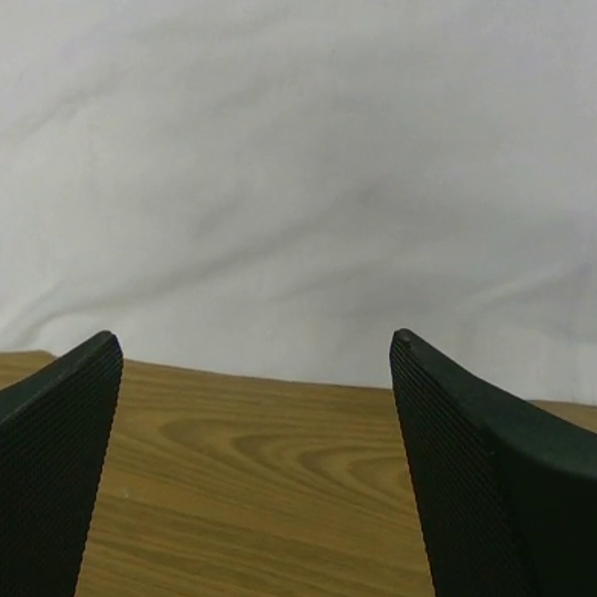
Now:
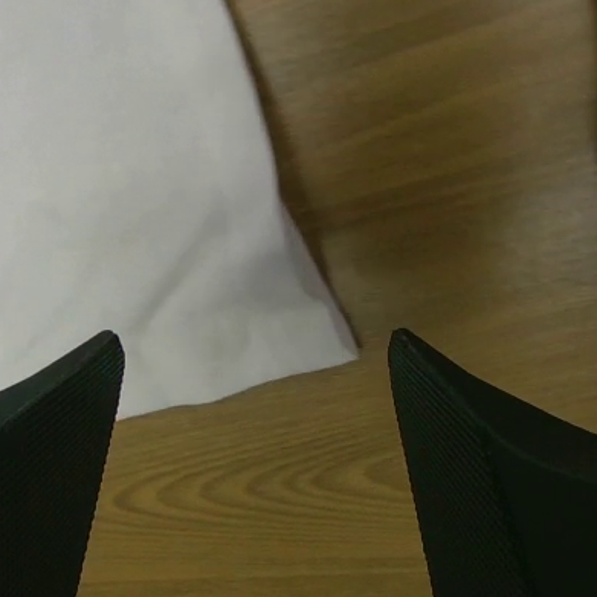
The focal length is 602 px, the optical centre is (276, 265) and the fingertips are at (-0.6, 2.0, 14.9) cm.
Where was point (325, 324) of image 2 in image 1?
out of view
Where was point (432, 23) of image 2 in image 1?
out of view
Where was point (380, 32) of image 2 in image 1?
out of view
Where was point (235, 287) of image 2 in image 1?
[556, 310]
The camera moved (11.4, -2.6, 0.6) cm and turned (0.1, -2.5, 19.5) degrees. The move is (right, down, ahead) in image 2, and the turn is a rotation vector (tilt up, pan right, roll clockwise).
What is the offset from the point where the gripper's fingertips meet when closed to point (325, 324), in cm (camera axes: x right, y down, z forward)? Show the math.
Match in image 1: out of view, so can't triangulate
Depth by eye ≈ 19.0 cm
Right of the camera = (x - centre x) * depth / focal length = (325 - 276) * 19.0 / 602 = 1.5 cm
Down from the camera = (y - centre y) * depth / focal length = (324 - 265) * 19.0 / 602 = 1.9 cm
Offset = (right, down, depth) - fingertips = (1.5, 1.9, 19.0) - (-0.6, 2.0, 14.9) = (2.1, -0.1, 4.1) cm
If I closed now, would that point be between the fingertips? no
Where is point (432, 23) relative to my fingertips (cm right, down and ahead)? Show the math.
Match in image 1: out of view, so can't triangulate
Depth by eye ≈ 15.2 cm
Right of the camera = (x - centre x) * depth / focal length = (432 - 276) * 15.2 / 602 = 3.9 cm
Down from the camera = (y - centre y) * depth / focal length = (23 - 265) * 15.2 / 602 = -6.1 cm
Offset = (right, down, depth) - fingertips = (3.9, -6.1, 15.2) - (-0.6, 2.0, 14.9) = (4.5, -8.1, 0.3) cm
If I closed now, would that point be between the fingertips? no
